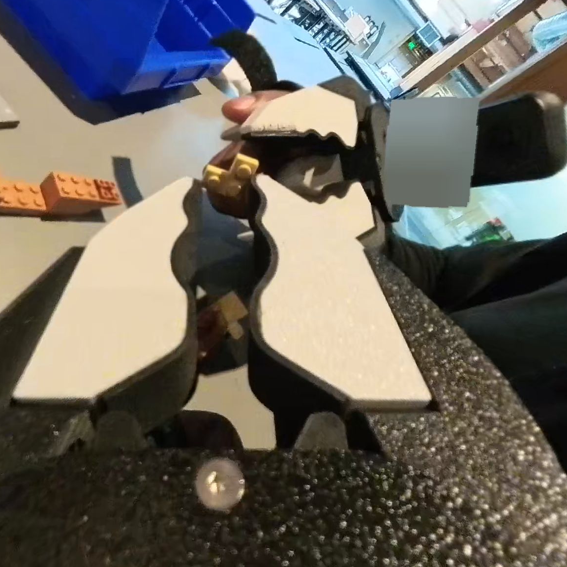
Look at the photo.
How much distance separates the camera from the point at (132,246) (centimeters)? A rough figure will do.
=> 9 cm from the camera.
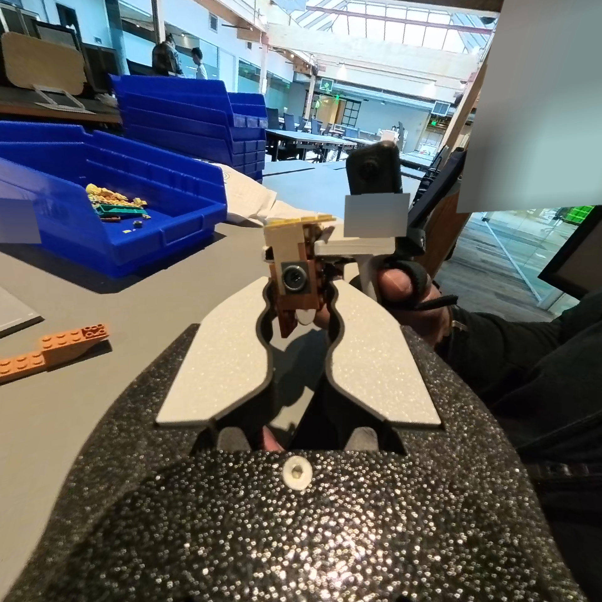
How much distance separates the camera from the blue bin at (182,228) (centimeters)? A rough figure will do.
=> 33 cm from the camera.
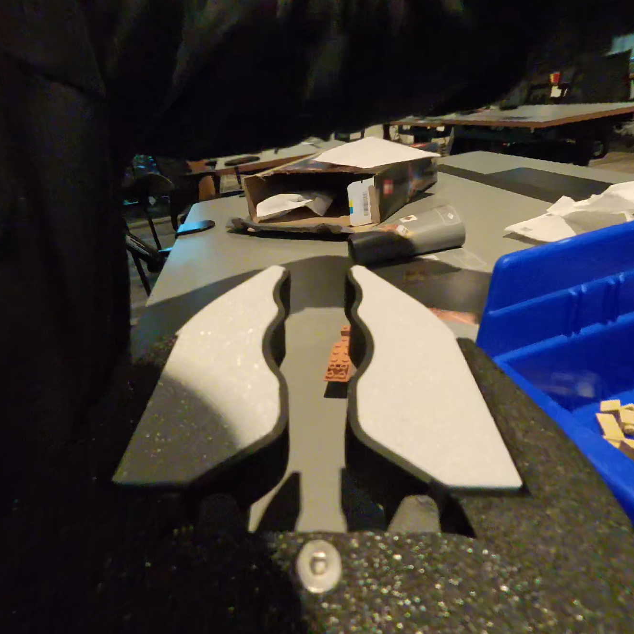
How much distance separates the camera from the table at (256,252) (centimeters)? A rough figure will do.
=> 56 cm from the camera.
